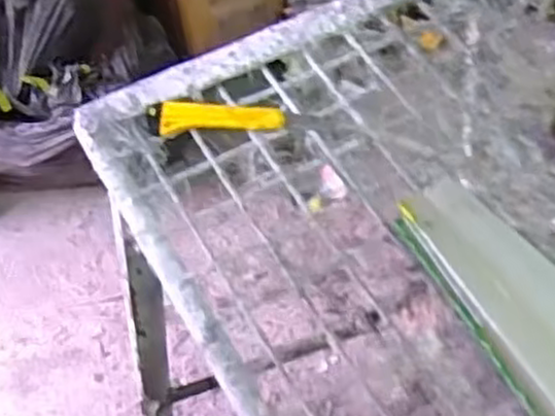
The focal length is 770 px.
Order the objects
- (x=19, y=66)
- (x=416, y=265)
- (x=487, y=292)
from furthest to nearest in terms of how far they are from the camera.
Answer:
(x=19, y=66)
(x=416, y=265)
(x=487, y=292)

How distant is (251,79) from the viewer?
0.87 meters

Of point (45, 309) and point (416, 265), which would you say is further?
point (45, 309)

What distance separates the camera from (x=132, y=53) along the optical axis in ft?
5.81

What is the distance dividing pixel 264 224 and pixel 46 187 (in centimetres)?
131.7

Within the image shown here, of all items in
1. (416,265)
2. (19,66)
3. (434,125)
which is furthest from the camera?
(19,66)

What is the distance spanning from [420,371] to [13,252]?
1.41m

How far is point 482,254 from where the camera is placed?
0.66 meters

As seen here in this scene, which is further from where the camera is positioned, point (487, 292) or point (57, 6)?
point (57, 6)

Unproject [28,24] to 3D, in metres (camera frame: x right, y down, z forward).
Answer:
(-0.547, -0.403, 1.698)

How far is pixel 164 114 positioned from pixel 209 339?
0.849 feet

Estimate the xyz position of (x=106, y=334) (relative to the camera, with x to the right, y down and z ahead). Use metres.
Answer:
(-0.372, 0.274, 1.683)

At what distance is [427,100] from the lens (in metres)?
0.86

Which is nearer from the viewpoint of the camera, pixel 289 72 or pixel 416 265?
pixel 416 265

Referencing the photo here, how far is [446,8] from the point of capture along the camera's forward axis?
3.100 ft

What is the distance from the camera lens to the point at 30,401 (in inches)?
63.10

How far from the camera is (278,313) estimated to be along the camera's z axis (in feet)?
2.30

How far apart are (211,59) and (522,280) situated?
436 mm

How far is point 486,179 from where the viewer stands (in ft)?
2.61

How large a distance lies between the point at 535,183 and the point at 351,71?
0.796 feet

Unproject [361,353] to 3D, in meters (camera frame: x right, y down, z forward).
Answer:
(0.075, 0.129, 0.685)

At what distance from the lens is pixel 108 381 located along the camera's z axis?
1604 mm

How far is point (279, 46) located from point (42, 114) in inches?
37.14
